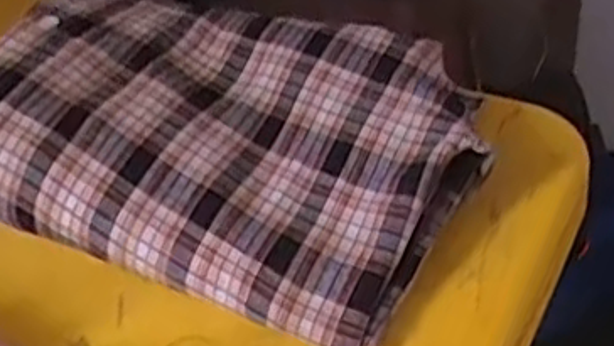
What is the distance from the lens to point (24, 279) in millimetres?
531

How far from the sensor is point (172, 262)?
48.0 cm

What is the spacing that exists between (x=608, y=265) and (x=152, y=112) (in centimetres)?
49.5

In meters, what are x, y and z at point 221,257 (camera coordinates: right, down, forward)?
(-0.041, 0.041, 0.472)

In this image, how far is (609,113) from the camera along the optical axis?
1071 millimetres

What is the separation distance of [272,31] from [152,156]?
116 mm

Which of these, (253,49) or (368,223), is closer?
(368,223)

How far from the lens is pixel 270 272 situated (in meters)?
0.46

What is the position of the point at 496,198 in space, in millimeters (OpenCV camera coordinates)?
(99, 13, 496)

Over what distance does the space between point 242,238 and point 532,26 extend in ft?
3.71

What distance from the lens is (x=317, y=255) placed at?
47.0 centimetres

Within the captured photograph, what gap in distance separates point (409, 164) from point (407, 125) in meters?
0.03

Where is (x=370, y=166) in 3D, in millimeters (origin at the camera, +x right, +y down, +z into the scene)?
(33, -3, 495)

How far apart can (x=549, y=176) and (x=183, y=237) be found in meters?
0.20

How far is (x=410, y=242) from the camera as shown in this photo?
1.528 ft

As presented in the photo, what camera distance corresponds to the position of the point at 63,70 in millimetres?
556

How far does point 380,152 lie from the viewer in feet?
1.64

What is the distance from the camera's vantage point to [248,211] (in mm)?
490

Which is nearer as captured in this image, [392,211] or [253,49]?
[392,211]

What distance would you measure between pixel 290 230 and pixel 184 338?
0.07m
